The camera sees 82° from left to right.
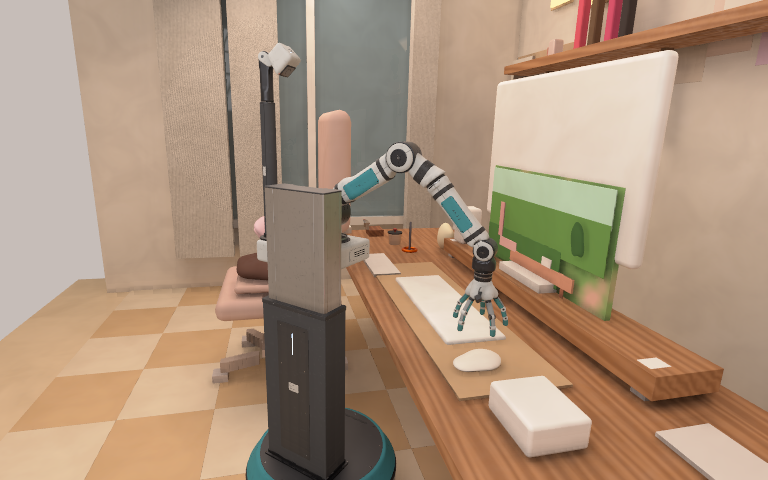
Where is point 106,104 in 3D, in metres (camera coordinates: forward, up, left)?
(3.725, 1.139, 2.333)

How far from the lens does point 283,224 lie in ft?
4.929

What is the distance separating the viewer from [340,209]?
58.00 inches

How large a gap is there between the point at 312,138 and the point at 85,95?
1881mm

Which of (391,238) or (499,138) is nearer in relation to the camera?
(499,138)

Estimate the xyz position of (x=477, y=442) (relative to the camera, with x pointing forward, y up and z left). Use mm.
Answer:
(1157, -528, -244)

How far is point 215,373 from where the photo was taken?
270.9 centimetres

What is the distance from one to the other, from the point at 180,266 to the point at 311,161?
1.586m

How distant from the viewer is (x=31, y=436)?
219.9 centimetres

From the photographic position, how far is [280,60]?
4.775 feet

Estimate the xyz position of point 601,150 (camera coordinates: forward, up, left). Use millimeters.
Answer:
(1650, 333, -810)

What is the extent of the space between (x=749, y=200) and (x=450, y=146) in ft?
8.637

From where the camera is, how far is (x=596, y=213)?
166.3 cm

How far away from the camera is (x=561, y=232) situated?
1.870 metres

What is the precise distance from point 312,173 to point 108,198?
179.3 centimetres

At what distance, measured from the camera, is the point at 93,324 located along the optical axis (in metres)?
3.451

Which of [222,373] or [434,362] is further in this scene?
[222,373]

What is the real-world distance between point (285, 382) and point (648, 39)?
2.638m

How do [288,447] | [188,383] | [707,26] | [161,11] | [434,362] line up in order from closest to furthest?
[434,362] < [288,447] < [707,26] < [188,383] < [161,11]

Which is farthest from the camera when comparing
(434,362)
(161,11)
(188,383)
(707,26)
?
(161,11)

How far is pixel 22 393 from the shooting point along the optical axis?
2560 mm

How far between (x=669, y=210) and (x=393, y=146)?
2.225 metres

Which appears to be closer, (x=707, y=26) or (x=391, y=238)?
(x=707, y=26)
